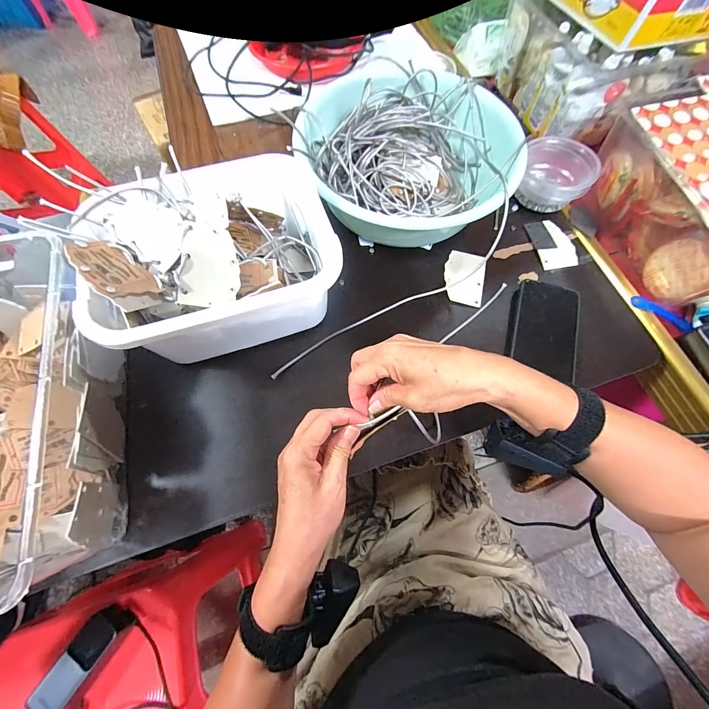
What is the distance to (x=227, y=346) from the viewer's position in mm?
386

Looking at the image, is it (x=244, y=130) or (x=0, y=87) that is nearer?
(x=244, y=130)

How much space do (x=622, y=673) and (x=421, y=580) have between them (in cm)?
93.1

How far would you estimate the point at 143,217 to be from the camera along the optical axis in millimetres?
338

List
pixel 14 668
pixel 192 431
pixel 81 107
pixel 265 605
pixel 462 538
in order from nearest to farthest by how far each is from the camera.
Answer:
1. pixel 265 605
2. pixel 192 431
3. pixel 462 538
4. pixel 14 668
5. pixel 81 107

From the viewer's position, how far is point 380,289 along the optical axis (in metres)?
0.450

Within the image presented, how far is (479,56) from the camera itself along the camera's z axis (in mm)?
643

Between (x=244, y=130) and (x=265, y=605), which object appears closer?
(x=265, y=605)

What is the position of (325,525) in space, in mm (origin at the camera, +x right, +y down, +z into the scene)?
(-23, 137, 255)

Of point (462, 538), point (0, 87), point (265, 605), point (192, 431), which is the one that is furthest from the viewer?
point (0, 87)

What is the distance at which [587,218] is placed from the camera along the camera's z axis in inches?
20.42

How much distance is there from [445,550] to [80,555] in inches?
16.41

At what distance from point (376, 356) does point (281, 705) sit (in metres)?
0.284

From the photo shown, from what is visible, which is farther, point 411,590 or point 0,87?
point 0,87

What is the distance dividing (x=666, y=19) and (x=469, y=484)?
2.308 feet

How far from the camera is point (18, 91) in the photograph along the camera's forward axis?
1.044m

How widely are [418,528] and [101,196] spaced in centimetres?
55.9

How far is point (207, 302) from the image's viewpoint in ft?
1.056

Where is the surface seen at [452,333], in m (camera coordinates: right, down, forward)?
(0.131, -0.027, 0.424)

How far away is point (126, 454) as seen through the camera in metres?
0.360

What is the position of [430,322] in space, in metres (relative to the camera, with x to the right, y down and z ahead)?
(0.105, -0.045, 0.438)

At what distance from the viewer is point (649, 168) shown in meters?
0.450

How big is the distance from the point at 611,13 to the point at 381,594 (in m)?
0.835
